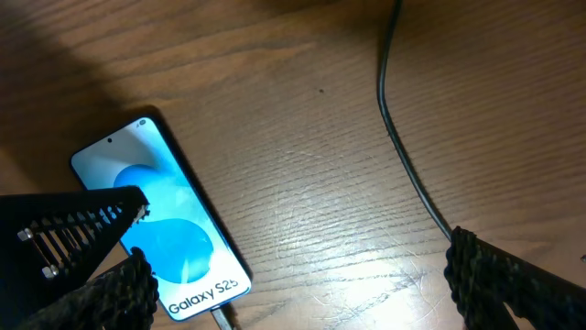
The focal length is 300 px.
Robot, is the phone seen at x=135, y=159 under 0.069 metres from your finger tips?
Nope

